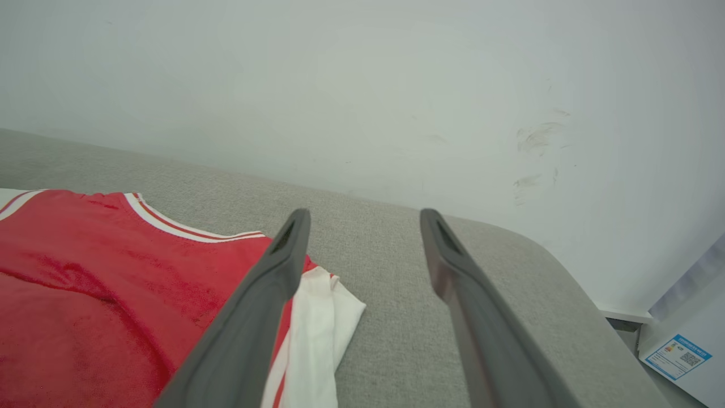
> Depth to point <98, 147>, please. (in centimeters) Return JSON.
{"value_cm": 39.5}
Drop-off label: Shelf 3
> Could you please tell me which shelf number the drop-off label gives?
The label gives shelf 3.
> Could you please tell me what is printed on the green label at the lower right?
The label is blue and white, with a QR code.
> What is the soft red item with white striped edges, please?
It looks like a garment.
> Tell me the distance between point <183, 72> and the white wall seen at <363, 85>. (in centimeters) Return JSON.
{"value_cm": 34.7}
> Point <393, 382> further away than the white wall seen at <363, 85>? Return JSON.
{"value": false}
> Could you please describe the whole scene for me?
Two grey gripper fingers reach over a grey fabric-covered surface with a red garment with white trim lying on the left. Behind it is a pale wall with a few scuff marks. At the lower right, there is a white object with a blue and white label that has a QR code.
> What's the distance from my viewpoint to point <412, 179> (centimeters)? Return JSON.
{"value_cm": 58.8}
